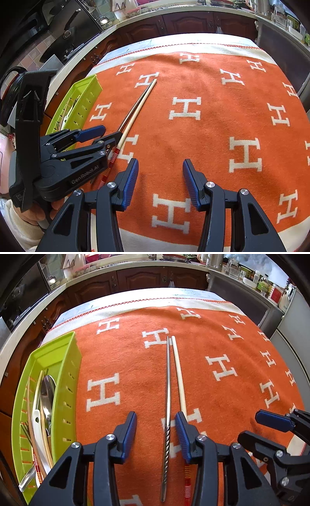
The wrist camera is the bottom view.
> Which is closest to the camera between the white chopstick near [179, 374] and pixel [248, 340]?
the white chopstick near [179, 374]
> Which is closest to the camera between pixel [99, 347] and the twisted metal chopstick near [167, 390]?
the twisted metal chopstick near [167, 390]
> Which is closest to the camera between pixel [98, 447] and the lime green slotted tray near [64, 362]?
pixel [98, 447]
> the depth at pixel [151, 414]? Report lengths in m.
roughly 0.127m
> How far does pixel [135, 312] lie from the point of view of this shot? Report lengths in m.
roughly 0.223m
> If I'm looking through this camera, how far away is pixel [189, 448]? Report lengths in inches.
roughly 2.8in
